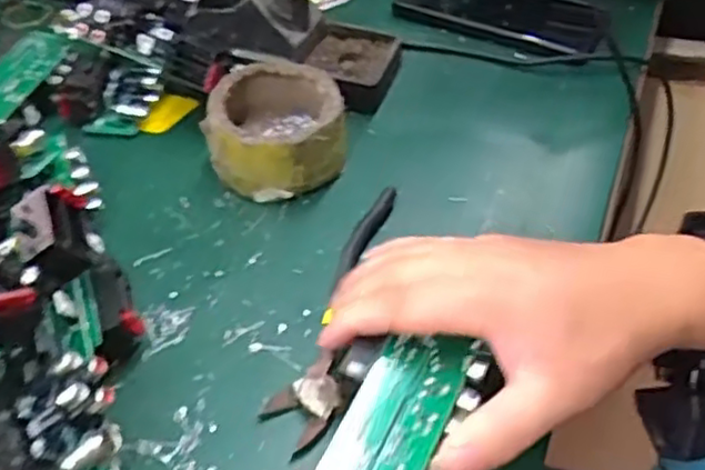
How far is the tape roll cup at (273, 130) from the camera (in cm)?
45.7
